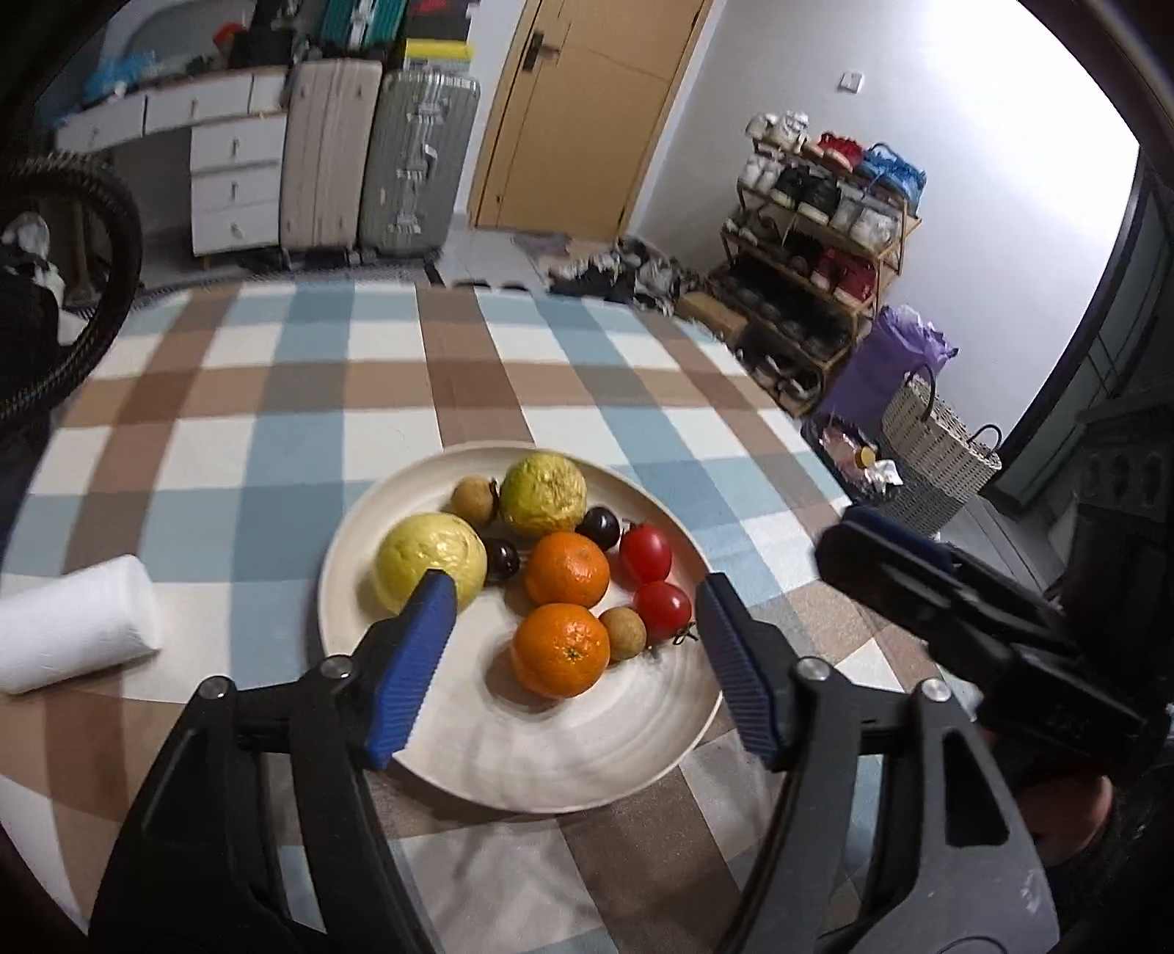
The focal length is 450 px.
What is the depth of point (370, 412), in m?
0.29
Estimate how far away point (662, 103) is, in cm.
181.8
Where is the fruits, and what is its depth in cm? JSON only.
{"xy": [567, 569], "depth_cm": 20.4}
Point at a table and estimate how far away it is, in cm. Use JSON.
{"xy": [294, 411], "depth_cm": 26.8}
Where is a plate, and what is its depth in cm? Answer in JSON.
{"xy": [661, 764], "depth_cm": 15.6}
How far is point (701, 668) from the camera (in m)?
0.20
